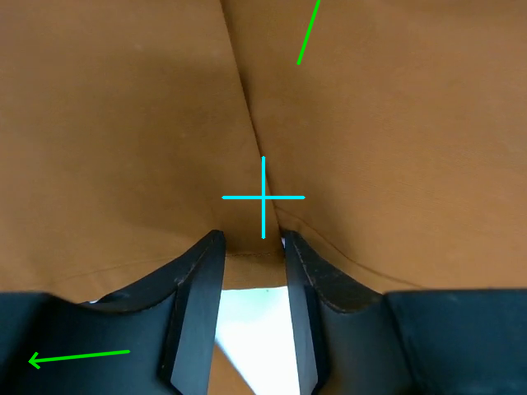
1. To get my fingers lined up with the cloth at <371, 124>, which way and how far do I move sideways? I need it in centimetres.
4.5 cm to the right
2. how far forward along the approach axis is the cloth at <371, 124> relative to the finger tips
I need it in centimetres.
1.7 cm
